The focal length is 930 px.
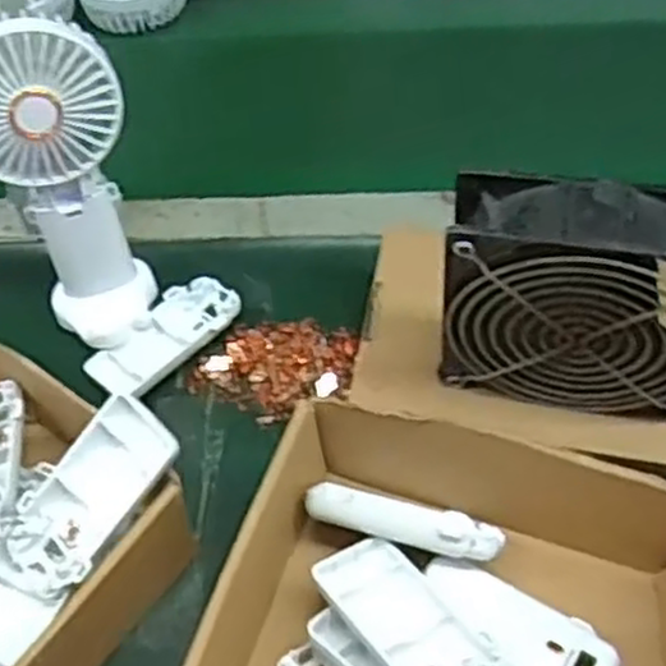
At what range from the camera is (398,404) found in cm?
46.5

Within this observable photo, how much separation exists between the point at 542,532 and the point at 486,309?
13.7 centimetres

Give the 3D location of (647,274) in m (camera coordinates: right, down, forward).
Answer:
(0.125, -0.024, 0.378)

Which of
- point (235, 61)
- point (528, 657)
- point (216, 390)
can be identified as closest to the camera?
point (528, 657)

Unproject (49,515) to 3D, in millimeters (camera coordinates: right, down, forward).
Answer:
(-137, 88, 450)

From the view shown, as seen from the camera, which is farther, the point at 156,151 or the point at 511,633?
the point at 156,151

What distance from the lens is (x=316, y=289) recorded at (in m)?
0.581

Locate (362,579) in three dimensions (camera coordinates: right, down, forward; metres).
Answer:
(0.013, 0.114, 0.443)

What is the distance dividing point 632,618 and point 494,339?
15.1 centimetres

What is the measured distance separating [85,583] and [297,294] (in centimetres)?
23.2

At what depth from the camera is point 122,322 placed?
0.555 metres

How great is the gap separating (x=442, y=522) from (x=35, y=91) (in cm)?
30.1

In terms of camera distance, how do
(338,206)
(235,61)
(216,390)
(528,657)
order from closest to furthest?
(528,657)
(216,390)
(338,206)
(235,61)

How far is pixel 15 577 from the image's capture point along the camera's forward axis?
440mm

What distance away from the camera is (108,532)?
0.431m

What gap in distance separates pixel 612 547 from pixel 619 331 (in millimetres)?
123

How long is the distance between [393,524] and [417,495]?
0.132 ft

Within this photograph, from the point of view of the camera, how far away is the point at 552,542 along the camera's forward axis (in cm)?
48.9

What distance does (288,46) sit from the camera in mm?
779

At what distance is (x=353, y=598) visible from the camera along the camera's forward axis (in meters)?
0.430

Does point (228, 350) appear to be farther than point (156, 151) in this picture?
No

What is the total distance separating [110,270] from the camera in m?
0.552

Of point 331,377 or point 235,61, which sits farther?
point 235,61
